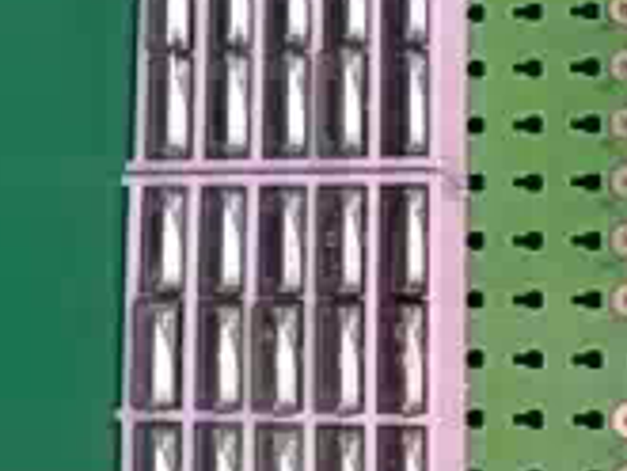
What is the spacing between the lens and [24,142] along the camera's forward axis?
1.720 ft

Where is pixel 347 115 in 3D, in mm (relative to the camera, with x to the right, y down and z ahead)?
(24, -81, 565)

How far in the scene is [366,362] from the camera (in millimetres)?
558

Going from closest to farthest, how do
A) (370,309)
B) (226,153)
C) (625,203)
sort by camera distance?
(370,309)
(226,153)
(625,203)

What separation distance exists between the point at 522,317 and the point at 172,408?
11.09 inches

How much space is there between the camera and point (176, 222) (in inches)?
23.71

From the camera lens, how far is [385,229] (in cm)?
56.3

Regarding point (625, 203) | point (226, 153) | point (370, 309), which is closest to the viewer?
point (370, 309)

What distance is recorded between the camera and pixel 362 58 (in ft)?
1.857

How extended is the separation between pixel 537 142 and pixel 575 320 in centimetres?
15.5

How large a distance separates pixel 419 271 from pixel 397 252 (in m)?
0.022

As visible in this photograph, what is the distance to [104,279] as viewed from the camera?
598mm

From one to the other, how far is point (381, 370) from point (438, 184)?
13.2 cm

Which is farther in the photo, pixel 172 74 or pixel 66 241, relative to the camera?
pixel 172 74

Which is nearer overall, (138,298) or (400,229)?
(400,229)

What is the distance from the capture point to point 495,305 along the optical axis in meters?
0.685

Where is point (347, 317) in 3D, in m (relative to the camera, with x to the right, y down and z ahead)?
(0.025, 0.054, 0.558)

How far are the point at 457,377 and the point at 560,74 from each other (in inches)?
10.66

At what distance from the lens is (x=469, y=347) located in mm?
690

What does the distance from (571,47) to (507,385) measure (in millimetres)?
295

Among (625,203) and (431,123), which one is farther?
(625,203)

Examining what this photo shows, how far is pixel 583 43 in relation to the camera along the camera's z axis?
67.0 centimetres

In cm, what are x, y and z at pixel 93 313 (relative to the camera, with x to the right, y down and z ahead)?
(-13.9, 5.0, 58.7)
